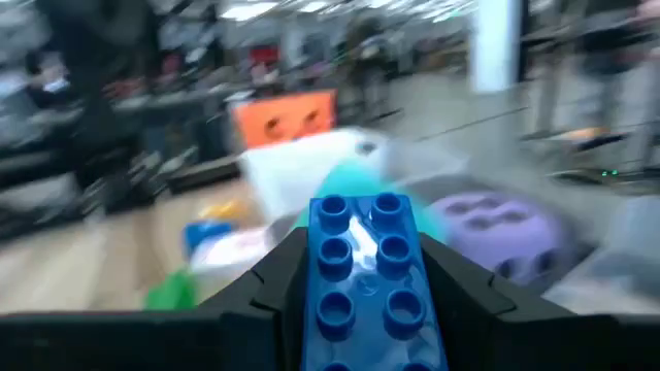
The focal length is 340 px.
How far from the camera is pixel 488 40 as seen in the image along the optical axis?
16.521 ft

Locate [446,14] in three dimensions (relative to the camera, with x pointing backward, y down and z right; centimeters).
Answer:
(-492.4, -253.2, 169.9)

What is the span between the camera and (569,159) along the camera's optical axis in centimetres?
271.7

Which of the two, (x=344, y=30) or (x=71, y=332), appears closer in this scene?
(x=71, y=332)

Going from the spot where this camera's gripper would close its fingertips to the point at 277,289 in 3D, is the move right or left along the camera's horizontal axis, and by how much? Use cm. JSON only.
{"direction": "left", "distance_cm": 2.1}

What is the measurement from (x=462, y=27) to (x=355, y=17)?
175.5 centimetres

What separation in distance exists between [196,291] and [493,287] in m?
0.327

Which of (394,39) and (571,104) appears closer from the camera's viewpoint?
(571,104)

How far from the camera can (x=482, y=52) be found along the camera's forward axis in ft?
16.863

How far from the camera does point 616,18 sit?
246.6 centimetres

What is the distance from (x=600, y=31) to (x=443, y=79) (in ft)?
9.972

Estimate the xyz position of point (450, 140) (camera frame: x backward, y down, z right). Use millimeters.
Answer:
(-3723, -511, 1324)

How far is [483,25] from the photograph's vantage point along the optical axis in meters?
4.968

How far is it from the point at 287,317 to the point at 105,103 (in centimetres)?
60.5

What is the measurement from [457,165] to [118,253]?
0.441 meters

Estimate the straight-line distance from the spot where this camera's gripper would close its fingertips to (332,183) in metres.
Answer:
0.086

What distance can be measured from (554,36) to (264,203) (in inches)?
127.60

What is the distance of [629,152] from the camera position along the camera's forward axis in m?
2.707

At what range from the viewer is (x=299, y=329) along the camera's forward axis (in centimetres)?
8.2

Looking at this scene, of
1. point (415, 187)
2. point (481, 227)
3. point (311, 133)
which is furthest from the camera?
point (311, 133)

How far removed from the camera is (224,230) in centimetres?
41.1

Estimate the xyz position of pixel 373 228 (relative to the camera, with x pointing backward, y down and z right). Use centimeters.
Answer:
(-9.5, 1.2, 1.2)

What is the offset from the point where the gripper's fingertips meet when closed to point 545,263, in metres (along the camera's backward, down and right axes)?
(-0.099, 0.029, 0.123)

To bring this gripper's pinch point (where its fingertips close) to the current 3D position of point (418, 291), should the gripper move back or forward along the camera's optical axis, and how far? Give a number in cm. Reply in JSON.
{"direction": "back", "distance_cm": 2.6}

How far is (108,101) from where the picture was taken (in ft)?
1.760

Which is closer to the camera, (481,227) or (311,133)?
(481,227)

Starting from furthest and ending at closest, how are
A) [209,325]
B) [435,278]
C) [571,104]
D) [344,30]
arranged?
[344,30], [571,104], [435,278], [209,325]
